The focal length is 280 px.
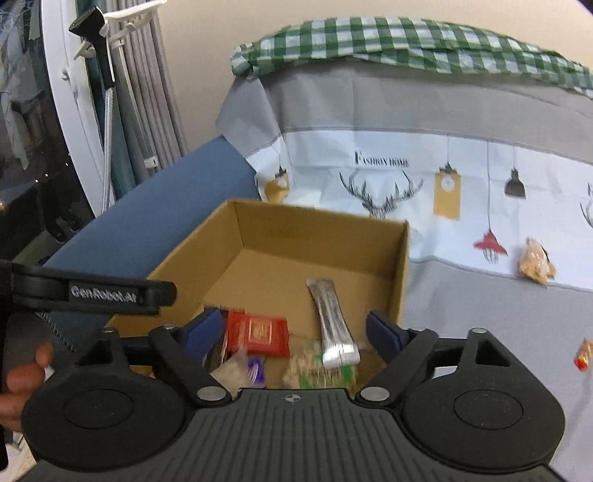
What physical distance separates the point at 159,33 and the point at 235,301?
1022 mm

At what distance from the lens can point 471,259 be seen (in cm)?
44.0

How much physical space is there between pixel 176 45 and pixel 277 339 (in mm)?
1042

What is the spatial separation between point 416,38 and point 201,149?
1.822ft

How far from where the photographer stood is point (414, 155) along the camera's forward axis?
1.818 ft

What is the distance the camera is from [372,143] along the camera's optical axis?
57.6 centimetres

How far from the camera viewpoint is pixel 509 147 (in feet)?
1.479

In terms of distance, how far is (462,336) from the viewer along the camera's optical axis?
33.0 centimetres

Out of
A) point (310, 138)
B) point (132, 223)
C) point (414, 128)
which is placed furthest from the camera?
point (310, 138)

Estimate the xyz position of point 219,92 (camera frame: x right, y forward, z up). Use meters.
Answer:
(-0.260, 0.826, 0.537)

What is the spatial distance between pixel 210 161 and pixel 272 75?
0.265 m

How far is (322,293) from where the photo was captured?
1.222 feet

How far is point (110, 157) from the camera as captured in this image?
2.062ft

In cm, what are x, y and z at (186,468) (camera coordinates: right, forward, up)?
(-1.8, 3.3, -3.7)

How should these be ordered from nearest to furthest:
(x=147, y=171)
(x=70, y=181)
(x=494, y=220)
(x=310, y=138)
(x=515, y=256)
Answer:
1. (x=515, y=256)
2. (x=494, y=220)
3. (x=310, y=138)
4. (x=147, y=171)
5. (x=70, y=181)

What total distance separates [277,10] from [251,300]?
0.801m

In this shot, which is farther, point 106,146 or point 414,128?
point 106,146

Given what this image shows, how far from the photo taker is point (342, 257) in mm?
416

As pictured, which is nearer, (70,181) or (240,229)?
(240,229)

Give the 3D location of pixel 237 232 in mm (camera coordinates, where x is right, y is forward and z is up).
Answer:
(-98, 466, 27)

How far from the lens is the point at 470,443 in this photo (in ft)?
0.114

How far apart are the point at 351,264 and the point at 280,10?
0.755 m

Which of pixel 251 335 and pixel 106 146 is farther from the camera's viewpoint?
pixel 106 146
